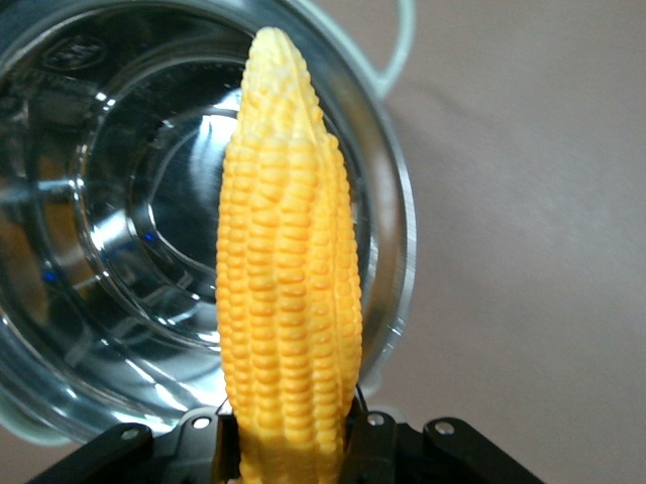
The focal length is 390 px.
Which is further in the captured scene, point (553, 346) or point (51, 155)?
point (553, 346)

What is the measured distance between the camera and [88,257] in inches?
11.09

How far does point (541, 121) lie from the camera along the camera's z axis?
0.260m

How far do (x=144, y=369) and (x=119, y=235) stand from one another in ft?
0.332

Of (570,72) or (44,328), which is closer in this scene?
(44,328)

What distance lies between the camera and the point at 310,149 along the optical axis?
0.341 ft

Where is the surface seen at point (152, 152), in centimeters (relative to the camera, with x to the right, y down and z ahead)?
(-12.4, -6.6, 28.0)

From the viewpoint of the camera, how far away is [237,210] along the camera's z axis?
0.105 m

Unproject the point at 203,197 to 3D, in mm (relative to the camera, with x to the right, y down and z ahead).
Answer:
(-90, -34, 288)

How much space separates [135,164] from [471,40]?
0.247 meters

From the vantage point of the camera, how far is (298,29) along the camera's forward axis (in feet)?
0.501

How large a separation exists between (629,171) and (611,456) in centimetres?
22.6

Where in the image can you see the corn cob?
(289, 301)

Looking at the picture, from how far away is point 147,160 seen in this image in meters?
0.281

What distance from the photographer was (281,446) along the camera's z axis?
113mm

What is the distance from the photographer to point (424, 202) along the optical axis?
0.925ft

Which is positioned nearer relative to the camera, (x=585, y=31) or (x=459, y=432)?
(x=459, y=432)
